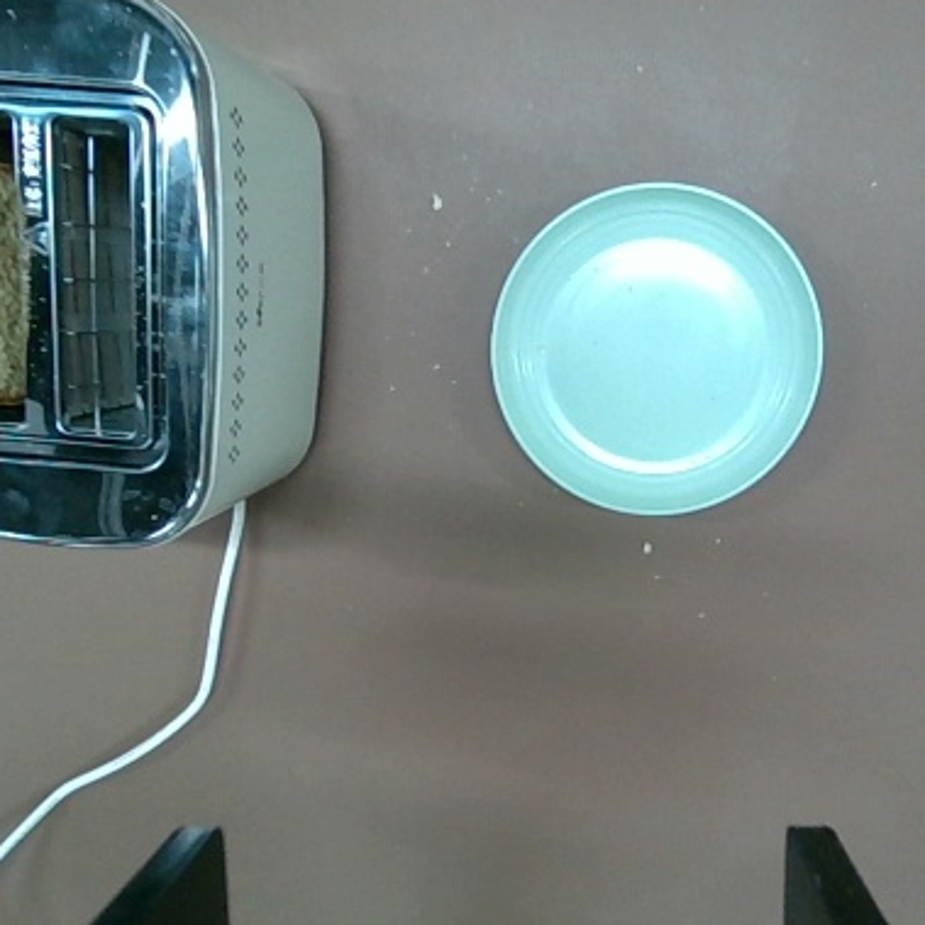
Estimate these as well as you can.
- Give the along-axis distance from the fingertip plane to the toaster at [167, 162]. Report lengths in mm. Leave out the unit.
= 258
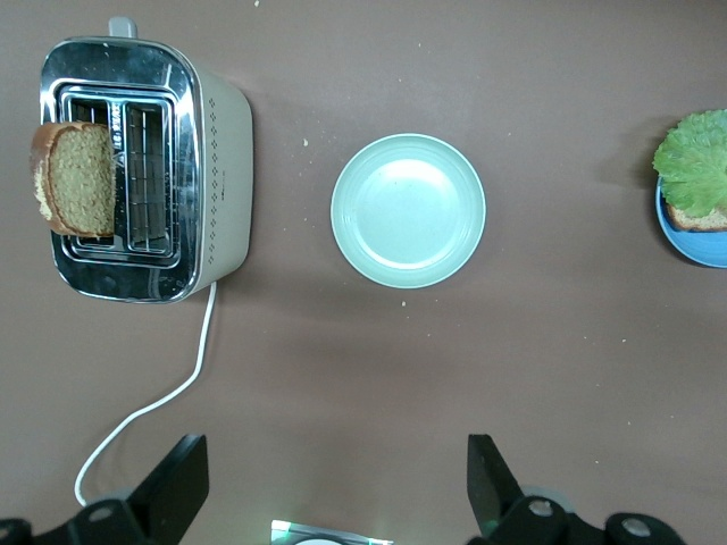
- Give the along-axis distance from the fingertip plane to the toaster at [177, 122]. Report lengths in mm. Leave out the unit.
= 257
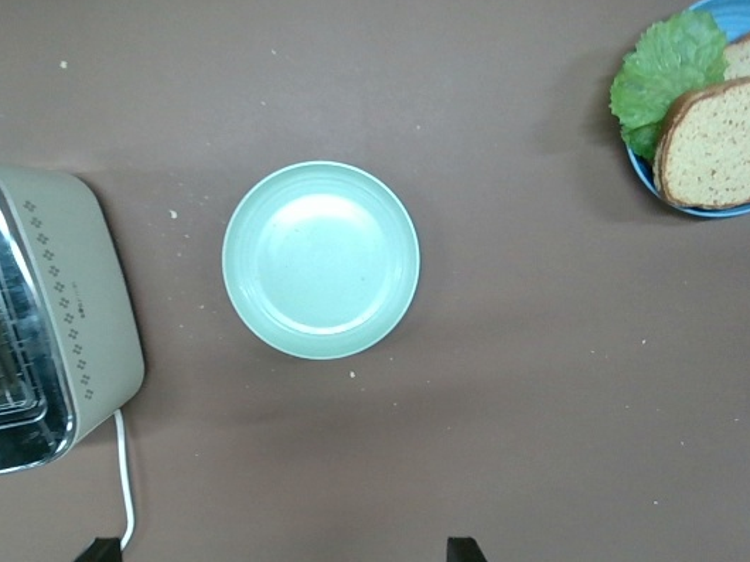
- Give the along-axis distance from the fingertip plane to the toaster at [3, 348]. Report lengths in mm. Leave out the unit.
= 284
